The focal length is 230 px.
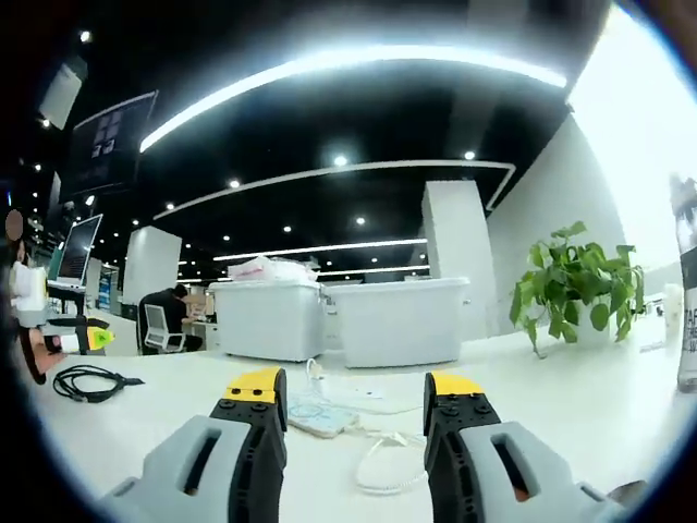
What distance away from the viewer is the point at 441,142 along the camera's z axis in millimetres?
2490

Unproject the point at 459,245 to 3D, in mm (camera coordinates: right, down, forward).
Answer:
(1216, -198, 2673)

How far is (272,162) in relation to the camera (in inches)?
112.19

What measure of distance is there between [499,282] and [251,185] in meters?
4.482

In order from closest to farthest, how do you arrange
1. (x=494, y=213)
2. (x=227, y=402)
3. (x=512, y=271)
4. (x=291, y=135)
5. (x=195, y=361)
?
(x=227, y=402), (x=195, y=361), (x=291, y=135), (x=512, y=271), (x=494, y=213)

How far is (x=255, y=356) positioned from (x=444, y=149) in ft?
9.865

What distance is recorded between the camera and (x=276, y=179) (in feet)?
9.735

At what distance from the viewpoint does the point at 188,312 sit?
9.208 ft

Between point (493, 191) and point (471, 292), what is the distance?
2.115 meters

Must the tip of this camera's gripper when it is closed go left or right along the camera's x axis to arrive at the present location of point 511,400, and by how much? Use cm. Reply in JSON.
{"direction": "right", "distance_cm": 22.2}

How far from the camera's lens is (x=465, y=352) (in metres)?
0.685

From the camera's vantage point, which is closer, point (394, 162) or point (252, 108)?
point (252, 108)

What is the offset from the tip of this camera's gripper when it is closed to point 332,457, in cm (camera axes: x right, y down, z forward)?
(-4.2, 15.6, 5.3)

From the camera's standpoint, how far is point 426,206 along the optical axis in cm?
315.0

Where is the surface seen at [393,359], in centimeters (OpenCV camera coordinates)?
(9.3, 27.7, 60.9)

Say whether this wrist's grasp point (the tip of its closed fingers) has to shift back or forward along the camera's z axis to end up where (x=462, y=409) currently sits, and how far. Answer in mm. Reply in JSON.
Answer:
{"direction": "back", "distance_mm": 62}

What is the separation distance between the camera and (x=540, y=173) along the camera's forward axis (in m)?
2.168

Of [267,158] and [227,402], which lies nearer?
[227,402]

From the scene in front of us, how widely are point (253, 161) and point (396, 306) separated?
3.085 meters

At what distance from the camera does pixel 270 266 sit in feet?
2.396

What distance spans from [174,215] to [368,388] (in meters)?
5.308

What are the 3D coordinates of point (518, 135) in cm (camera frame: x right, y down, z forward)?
(198.5, -158.3, 206.2)

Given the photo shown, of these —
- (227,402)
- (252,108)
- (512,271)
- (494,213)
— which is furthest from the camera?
(494,213)

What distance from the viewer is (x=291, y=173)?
2953 mm

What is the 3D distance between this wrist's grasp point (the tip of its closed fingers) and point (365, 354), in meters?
0.536

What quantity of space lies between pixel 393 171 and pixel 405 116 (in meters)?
1.092

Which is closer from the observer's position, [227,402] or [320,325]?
[227,402]
